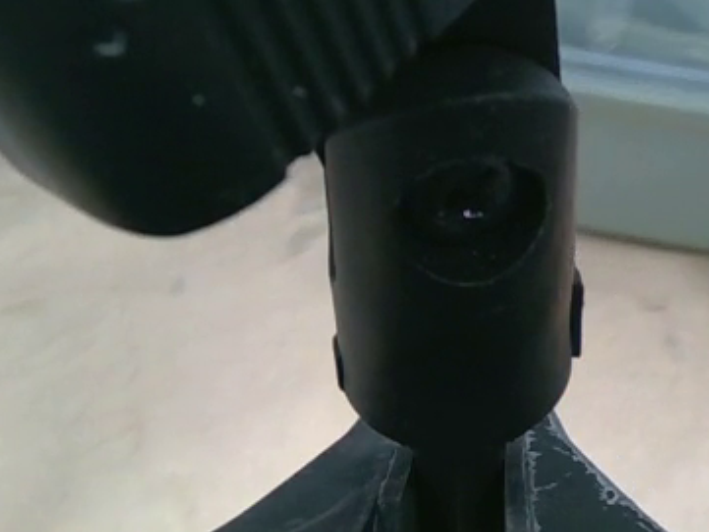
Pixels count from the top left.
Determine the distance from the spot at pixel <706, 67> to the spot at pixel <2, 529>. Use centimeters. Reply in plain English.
The Euclidean distance from the spot at pixel <706, 67> to the spot at pixel <2, 529> measures 32.8cm.
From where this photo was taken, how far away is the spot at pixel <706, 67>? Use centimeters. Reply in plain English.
Seen from the camera, the spot at pixel <706, 67> lies at a depth of 31.9cm.
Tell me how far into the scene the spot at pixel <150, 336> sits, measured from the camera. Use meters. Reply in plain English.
The depth of the spot at pixel <150, 336> is 0.406m.
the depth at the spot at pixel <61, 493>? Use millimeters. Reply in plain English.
Measured from the camera, the spot at pixel <61, 493> is 360mm away.
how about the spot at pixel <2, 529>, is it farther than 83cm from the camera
No
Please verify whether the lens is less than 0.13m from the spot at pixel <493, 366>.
Yes
